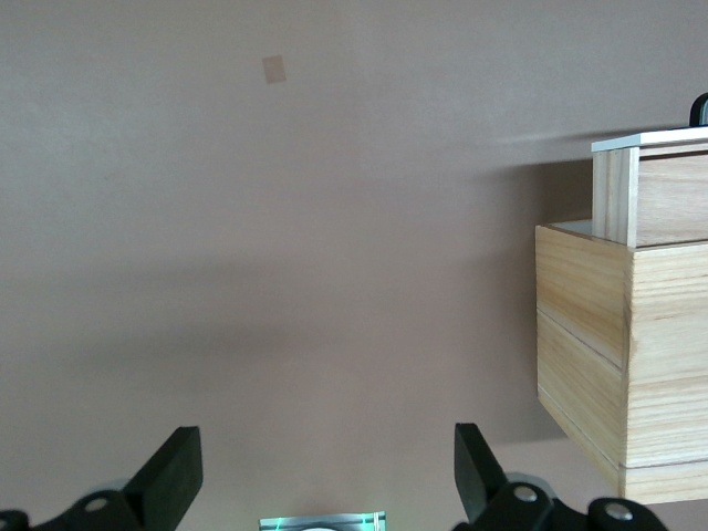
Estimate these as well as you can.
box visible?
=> Yes.
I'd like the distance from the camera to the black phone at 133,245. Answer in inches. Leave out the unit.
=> Not found.
